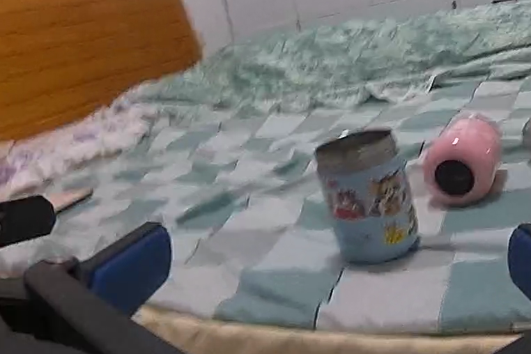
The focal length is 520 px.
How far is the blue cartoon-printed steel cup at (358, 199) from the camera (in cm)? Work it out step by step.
Actual size: about 7.6 cm
Edges: (328, 207), (409, 186)
Apparent size = sqrt((409 - 328)^2 + (207 - 186)^2) = 84 px
Distance from the camera = focal length * actual size / apparent size = 520 * 7.6 / 84 = 47.0 cm
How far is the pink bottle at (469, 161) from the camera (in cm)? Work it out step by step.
Actual size: about 8.0 cm
Edges: (427, 149), (497, 170)
Apparent size = sqrt((497 - 427)^2 + (170 - 149)^2) = 73 px
Distance from the camera = focal length * actual size / apparent size = 520 * 8.0 / 73 = 57.0 cm
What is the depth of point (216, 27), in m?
2.759
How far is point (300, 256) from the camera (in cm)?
50.9
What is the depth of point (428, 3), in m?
2.417
